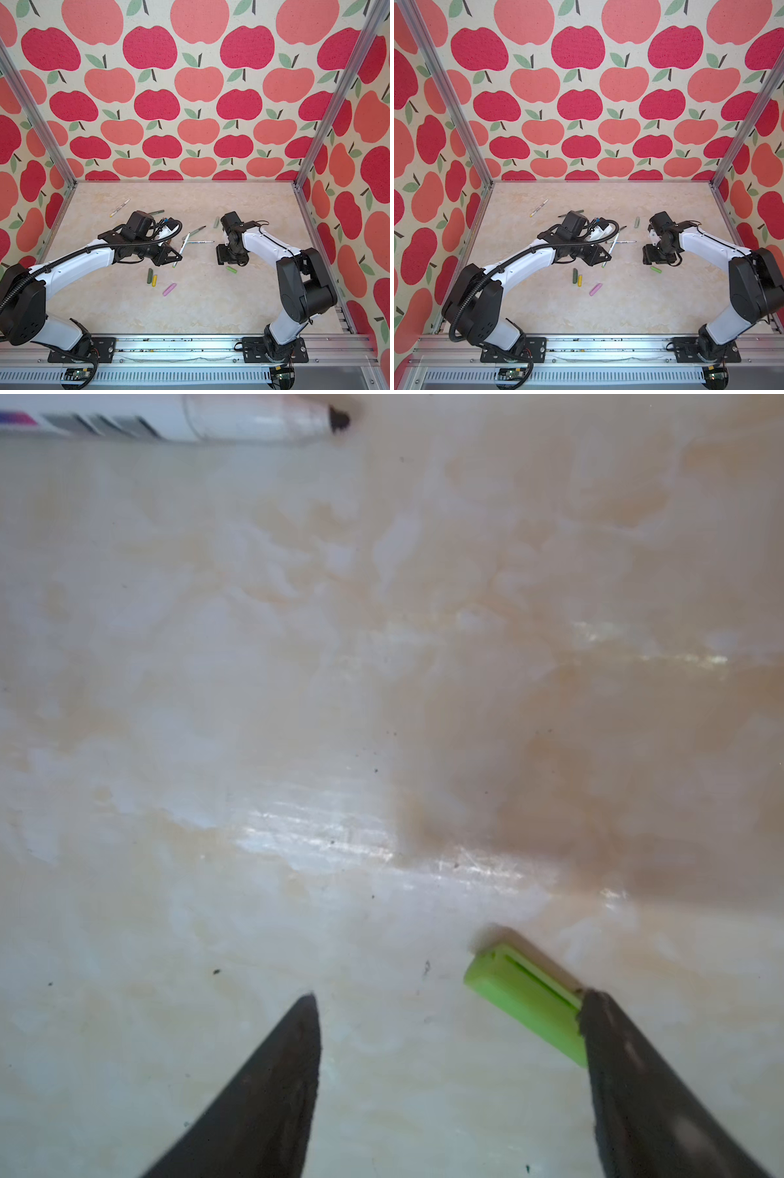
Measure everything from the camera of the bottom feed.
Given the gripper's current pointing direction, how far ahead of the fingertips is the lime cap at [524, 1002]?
Estimated 0.018 meters.

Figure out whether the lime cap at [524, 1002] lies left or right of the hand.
For the lime cap at [524, 1002], it's right.

